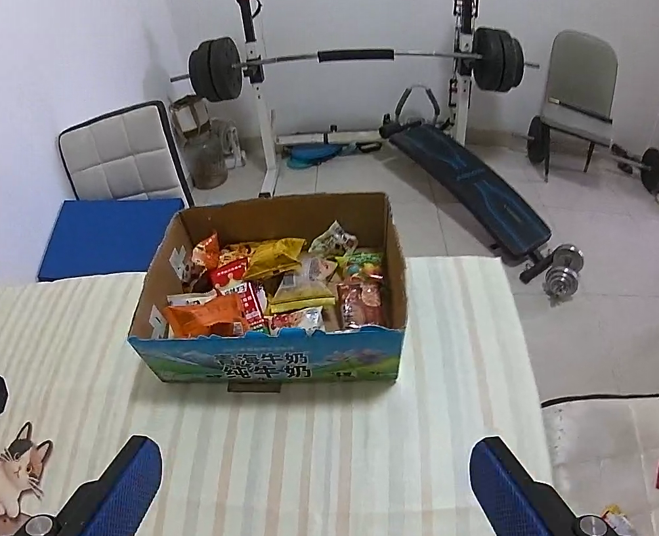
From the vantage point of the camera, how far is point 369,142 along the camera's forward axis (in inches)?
88.74

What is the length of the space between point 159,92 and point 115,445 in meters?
1.80

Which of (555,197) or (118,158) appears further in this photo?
(555,197)

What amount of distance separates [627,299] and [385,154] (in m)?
1.46

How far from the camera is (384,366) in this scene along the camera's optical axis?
0.47 meters

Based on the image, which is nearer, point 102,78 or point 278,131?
point 102,78

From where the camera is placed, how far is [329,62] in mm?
1915

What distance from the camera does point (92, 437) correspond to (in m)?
0.46

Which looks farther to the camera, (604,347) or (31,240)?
(604,347)

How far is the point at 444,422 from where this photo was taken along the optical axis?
0.45 meters

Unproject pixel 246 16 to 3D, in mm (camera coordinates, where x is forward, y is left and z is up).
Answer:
(1540, 353, 1148)

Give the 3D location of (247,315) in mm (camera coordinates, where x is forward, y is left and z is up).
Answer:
(539, 112, -64)

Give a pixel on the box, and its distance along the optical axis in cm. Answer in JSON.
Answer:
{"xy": [278, 364], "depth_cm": 46.7}

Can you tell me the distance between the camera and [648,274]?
4.860 ft

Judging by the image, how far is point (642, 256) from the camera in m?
1.56

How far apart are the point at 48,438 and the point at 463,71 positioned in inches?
78.35

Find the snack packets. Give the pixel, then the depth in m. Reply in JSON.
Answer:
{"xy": [284, 292], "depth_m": 0.551}

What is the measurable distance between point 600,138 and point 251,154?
1.93 metres

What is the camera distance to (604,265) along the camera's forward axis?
1.54 m
